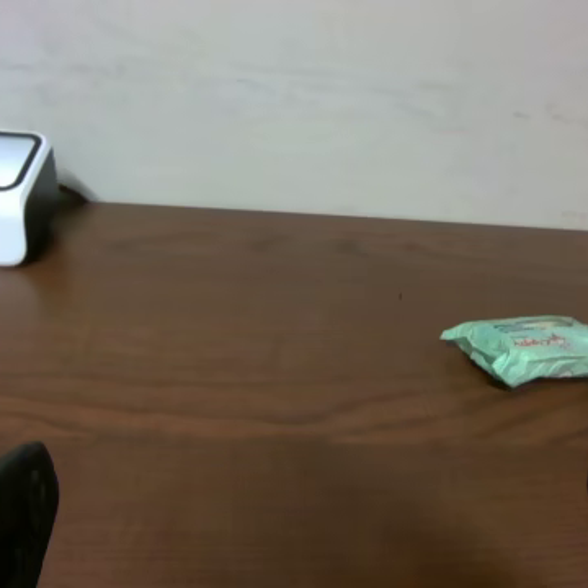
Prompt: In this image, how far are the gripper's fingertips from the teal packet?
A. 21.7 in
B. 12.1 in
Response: B

